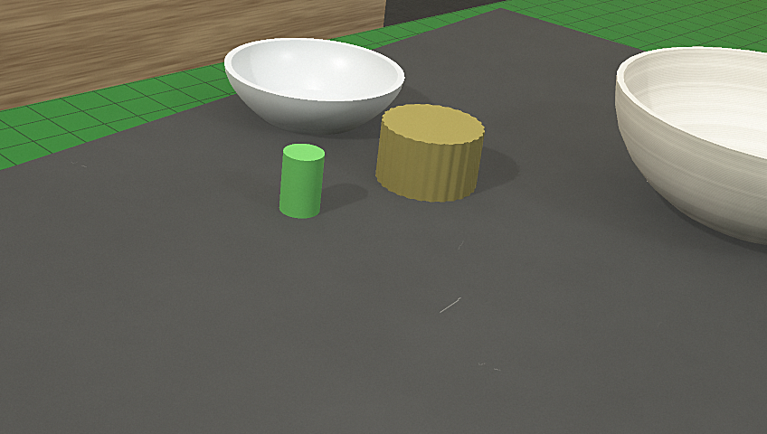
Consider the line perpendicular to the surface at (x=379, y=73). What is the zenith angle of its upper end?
62°
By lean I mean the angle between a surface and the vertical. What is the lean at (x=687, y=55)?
7°
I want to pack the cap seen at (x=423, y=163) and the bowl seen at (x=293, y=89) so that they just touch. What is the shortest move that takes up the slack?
0.018 m
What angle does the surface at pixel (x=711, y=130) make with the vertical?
43°
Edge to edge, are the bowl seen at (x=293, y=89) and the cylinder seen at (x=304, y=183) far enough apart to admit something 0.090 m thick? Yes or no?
no
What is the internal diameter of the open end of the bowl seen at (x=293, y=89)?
0.083 m
